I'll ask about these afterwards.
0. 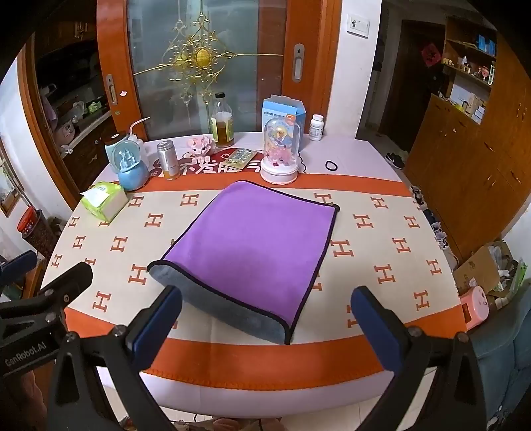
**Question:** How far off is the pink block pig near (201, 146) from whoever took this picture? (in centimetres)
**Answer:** 56.5

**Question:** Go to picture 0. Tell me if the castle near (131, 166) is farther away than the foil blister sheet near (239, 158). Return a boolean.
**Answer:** False

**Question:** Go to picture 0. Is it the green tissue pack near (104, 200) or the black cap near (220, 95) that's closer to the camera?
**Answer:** green tissue pack

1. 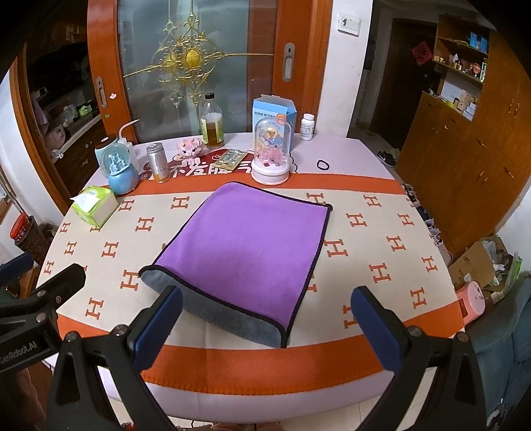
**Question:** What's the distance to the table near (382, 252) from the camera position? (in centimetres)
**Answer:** 40.7

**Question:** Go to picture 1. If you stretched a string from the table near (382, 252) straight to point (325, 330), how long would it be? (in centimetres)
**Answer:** 22.7

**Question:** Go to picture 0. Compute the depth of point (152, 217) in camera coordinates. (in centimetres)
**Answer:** 45.2

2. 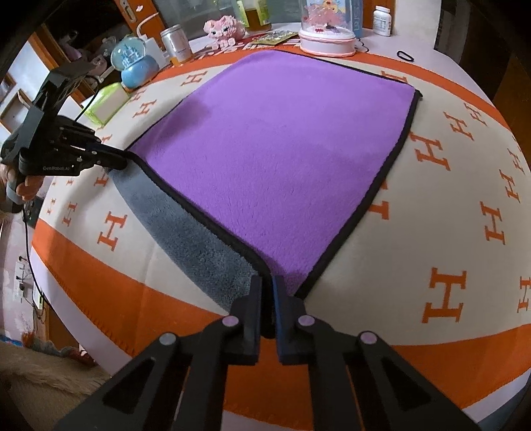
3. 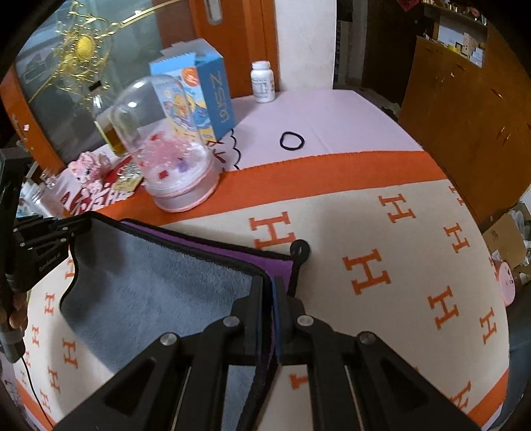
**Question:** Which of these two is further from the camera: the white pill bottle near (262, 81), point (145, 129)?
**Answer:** white pill bottle near (262, 81)

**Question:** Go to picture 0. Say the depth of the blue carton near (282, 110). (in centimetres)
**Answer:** 52.8

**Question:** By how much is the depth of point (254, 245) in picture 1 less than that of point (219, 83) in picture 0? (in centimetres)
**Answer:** 21.8

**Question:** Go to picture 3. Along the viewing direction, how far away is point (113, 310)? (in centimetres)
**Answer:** 16.5

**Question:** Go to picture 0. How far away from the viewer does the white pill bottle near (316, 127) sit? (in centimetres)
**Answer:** 67.4

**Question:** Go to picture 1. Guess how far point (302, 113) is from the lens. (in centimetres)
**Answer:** 70.0

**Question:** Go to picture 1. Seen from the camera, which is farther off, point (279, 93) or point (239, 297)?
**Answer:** point (279, 93)

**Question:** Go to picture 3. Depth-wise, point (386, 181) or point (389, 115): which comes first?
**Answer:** point (386, 181)

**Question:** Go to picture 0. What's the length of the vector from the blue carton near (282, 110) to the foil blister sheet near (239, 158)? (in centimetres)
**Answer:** 20.2

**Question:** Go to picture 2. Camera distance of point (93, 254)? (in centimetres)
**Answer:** 18.5

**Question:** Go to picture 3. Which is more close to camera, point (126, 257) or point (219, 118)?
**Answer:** point (126, 257)

